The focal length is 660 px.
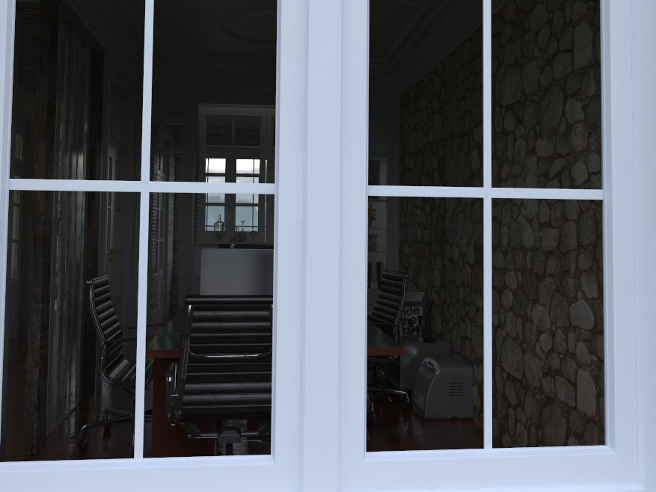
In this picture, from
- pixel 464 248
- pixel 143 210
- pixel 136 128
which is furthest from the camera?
pixel 136 128

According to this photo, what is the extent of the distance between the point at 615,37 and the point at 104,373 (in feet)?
11.1

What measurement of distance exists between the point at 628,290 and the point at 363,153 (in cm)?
66

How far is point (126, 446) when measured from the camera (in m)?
4.14

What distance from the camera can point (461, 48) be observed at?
197 inches

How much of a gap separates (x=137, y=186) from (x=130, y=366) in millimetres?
3277

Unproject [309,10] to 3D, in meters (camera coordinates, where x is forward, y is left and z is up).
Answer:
(1.36, 0.04, 0.49)

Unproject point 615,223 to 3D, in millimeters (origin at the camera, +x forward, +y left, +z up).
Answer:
(1463, -636, 51)

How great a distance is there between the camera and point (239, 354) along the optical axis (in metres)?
3.13

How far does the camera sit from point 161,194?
376 inches

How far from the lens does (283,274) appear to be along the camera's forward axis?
138 cm

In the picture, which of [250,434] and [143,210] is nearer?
[143,210]

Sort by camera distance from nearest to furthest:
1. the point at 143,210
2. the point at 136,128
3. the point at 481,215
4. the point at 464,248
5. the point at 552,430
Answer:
the point at 143,210 → the point at 552,430 → the point at 481,215 → the point at 464,248 → the point at 136,128

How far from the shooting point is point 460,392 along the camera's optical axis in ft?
15.7

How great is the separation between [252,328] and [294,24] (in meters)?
1.93

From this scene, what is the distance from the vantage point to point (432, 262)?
19.0 feet

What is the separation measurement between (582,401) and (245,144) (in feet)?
16.2

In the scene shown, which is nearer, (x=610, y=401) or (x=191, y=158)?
(x=610, y=401)

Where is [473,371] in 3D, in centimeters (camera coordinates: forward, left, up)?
(477, -103, -89)

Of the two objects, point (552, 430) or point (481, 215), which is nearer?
point (552, 430)

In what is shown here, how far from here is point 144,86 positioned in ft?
4.47

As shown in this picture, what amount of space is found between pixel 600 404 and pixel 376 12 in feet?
10.6

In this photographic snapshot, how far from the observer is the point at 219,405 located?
10.4 ft
